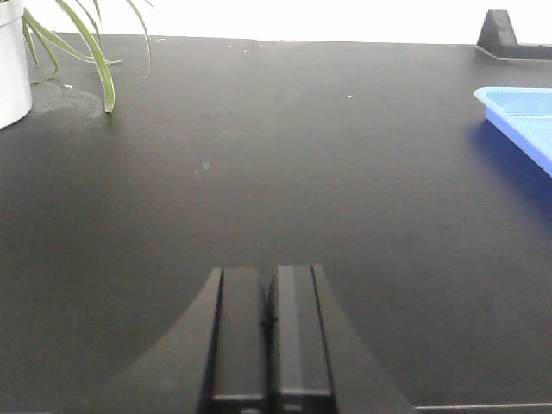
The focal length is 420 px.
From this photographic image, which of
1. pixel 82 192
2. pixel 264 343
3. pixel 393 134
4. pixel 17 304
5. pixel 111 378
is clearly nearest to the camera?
pixel 264 343

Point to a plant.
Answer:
[86, 42]

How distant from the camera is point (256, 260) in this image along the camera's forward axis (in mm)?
323

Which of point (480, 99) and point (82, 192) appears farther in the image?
point (480, 99)

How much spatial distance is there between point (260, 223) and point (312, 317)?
0.267 meters

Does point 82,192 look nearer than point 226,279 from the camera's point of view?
No

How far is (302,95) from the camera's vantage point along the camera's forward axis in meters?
0.608

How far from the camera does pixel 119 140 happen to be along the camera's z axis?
0.476 m

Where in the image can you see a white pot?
[9, 65]

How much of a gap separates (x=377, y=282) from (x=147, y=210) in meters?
0.199

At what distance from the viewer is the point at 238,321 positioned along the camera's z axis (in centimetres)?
9.5

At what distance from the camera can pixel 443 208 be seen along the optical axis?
0.387 m

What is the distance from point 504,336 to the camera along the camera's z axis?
0.271m

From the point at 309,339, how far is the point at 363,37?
2.829ft

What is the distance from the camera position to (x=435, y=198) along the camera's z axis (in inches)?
15.71

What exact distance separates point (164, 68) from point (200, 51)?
0.351 ft

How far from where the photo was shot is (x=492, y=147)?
488mm

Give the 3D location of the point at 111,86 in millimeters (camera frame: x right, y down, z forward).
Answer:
(-200, -132, 554)

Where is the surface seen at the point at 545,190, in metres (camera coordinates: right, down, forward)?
(0.271, 0.002, 0.417)
